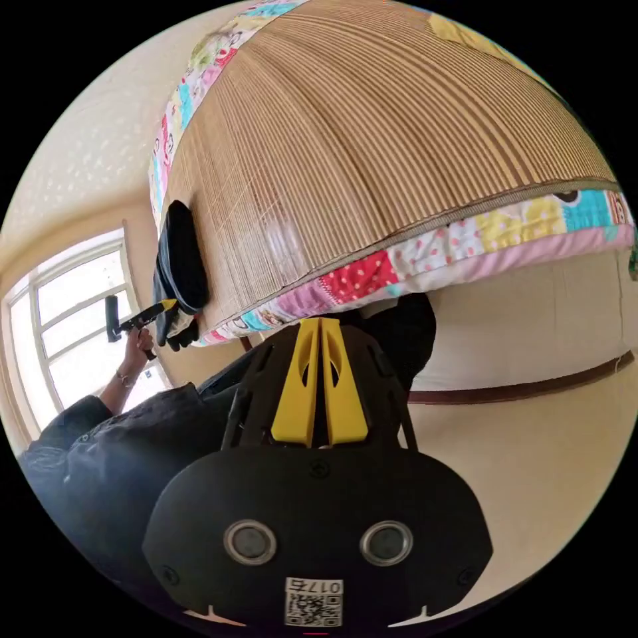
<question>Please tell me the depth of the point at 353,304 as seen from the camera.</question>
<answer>~32.1 cm</answer>
